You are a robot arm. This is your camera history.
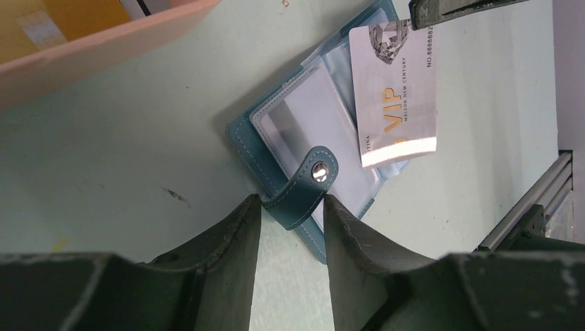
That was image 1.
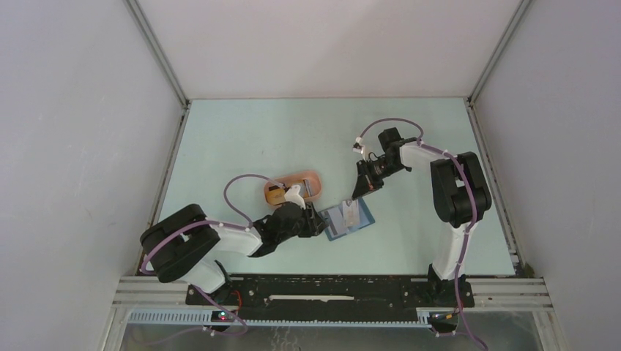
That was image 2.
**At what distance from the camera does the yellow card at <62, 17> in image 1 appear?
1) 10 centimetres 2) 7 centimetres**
1

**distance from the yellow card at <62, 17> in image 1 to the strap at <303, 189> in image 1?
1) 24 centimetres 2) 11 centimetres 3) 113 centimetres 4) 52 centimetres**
2

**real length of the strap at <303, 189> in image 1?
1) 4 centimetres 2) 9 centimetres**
1

